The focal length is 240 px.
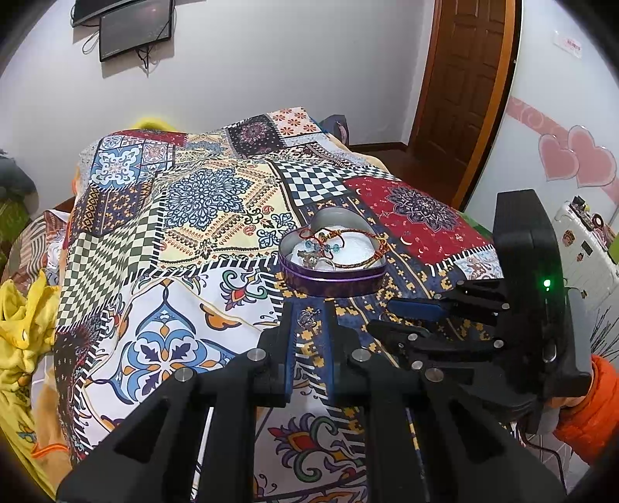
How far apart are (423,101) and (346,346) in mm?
2214

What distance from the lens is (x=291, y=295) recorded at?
0.707ft

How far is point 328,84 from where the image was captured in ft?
4.318

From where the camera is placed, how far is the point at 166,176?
41.2 cm

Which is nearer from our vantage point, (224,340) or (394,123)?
(224,340)

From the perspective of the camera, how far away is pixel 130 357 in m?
0.117

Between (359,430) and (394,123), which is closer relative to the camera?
(359,430)

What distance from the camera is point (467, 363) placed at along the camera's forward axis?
0.099 metres

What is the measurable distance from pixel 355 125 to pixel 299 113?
117.2cm

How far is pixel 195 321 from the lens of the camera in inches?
6.43

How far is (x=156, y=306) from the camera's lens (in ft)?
0.523

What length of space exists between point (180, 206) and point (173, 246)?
0.072 m

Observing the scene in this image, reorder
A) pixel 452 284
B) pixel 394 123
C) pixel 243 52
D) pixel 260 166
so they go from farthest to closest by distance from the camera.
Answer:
pixel 394 123 > pixel 243 52 > pixel 260 166 > pixel 452 284

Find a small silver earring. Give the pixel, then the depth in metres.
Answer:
(308, 318), 0.195 metres

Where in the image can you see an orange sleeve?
(592, 410)

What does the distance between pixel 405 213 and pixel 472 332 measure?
181 millimetres

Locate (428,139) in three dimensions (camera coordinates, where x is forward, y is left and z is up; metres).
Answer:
(1.716, -1.018, 0.952)

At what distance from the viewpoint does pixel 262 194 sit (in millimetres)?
305

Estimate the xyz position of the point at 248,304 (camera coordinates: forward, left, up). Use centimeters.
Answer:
(19.5, 5.3, -4.7)
